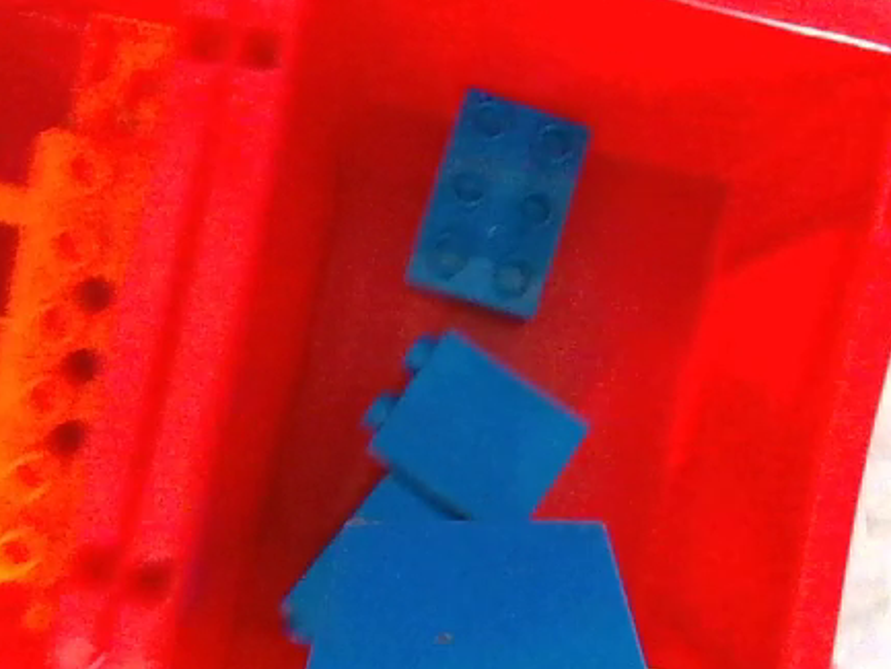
Can you tell whether the blue lego at pixel column 501, row 198 is broader than 6 cm? (Y/N) -> N
The blue lego at pixel column 501, row 198 — how long is it? (in centimeters) -> 4.7 cm
What distance is the blue lego at pixel column 501, row 198 from the camera at? (in centimeters) -> 18.8 cm
How wide is the blue brick at pixel column 482, row 443 where the fingers would close on it? (in centimeters) -> 3.8 cm
How far away from the viewer does the blue brick at pixel column 482, row 443 sit? (in centimeters) -> 17.6 cm
